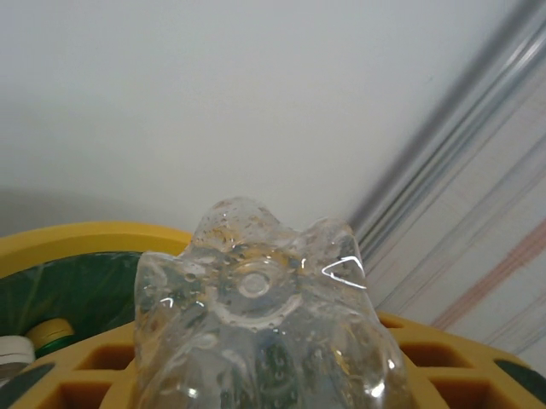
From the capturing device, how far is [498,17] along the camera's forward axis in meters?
0.643

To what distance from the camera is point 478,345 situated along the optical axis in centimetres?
6.6

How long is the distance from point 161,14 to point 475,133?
2.177 feet

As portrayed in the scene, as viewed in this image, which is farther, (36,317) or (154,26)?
(154,26)

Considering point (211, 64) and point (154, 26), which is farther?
point (211, 64)

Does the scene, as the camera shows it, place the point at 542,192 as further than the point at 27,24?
Yes

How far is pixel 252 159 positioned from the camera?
0.543 m

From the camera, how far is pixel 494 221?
675 millimetres

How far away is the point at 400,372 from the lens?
5.9 centimetres

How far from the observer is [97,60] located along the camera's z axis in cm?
33.0

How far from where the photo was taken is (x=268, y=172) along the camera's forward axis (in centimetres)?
58.7

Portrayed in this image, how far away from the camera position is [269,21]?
39.8cm

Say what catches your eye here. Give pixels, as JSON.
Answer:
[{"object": "clear bottle", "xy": [255, 316]}]

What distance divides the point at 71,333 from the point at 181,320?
0.209 metres

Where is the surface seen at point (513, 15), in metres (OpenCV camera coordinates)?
(0.479, -0.367, 0.648)

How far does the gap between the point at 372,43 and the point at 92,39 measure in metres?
0.393

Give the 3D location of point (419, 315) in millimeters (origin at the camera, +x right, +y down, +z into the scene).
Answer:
(350, 265, 771)

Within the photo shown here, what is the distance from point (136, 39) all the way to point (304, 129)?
302 millimetres
